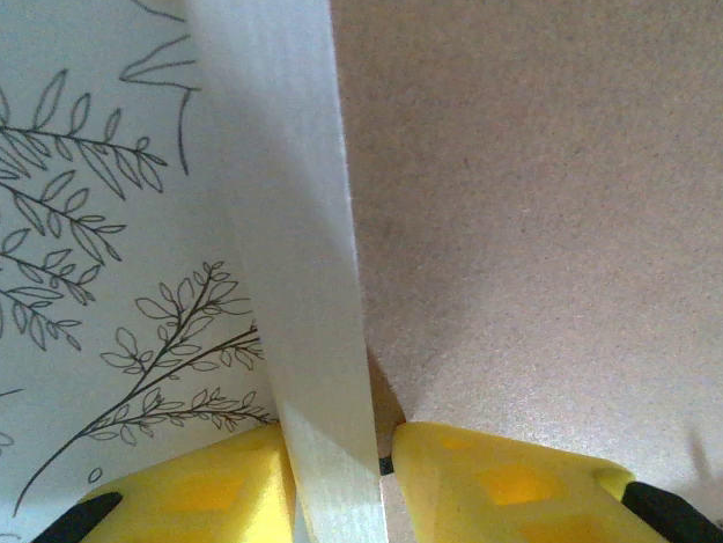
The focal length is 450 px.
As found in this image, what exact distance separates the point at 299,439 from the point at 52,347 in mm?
45

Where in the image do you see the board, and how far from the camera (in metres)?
[546,204], 0.084 metres

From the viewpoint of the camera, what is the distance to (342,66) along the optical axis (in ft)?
0.221

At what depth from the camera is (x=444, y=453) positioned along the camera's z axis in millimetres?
77

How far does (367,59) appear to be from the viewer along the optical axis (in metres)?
0.068

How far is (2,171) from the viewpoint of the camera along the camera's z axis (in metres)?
0.062

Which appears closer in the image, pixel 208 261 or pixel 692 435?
pixel 208 261

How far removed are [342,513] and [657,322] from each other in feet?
0.278

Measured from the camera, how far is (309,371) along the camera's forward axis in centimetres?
8.0

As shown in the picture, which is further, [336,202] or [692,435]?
[692,435]

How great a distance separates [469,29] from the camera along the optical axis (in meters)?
0.069

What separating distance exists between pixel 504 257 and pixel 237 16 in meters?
0.061

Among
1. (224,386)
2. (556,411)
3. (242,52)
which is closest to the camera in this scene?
(242,52)

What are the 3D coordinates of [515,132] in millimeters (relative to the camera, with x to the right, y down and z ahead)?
(26, -24, 77)

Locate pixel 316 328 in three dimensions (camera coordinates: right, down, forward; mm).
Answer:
(-8, 10, 78)

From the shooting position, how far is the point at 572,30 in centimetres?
7.2

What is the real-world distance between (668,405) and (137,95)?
5.56 inches

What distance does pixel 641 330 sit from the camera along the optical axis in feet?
0.345

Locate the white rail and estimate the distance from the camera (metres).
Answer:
(290,227), 0.070 metres
